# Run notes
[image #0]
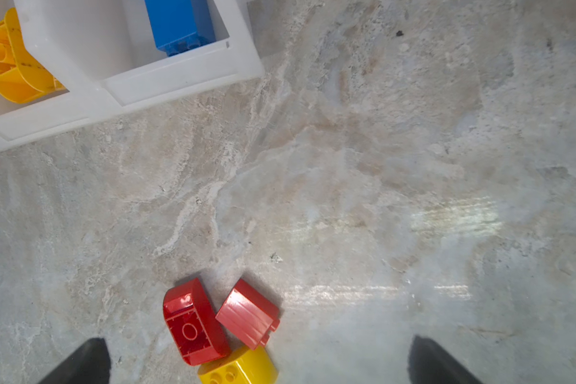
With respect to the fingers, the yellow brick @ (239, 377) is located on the left.
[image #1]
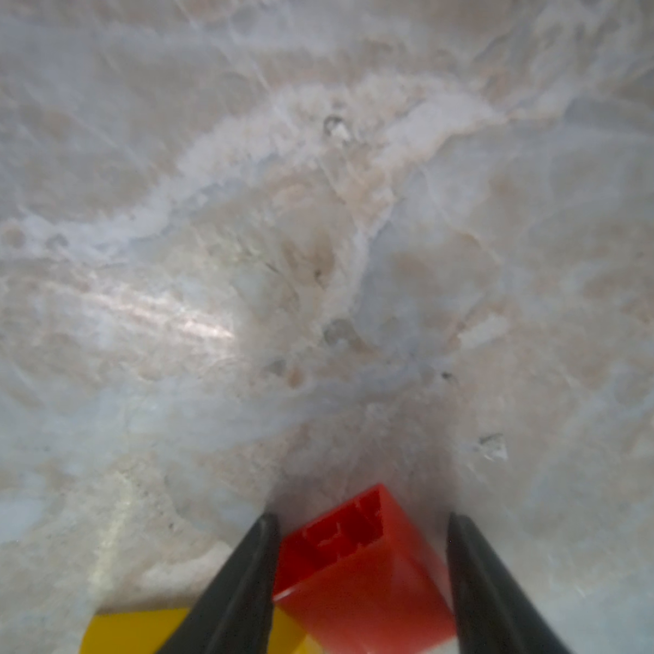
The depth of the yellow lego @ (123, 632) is 10 centimeters.
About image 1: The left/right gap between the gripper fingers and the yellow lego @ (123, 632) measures 6 centimeters to the left.
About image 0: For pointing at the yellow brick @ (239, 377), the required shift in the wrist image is down.
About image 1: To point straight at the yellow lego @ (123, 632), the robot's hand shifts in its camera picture down.
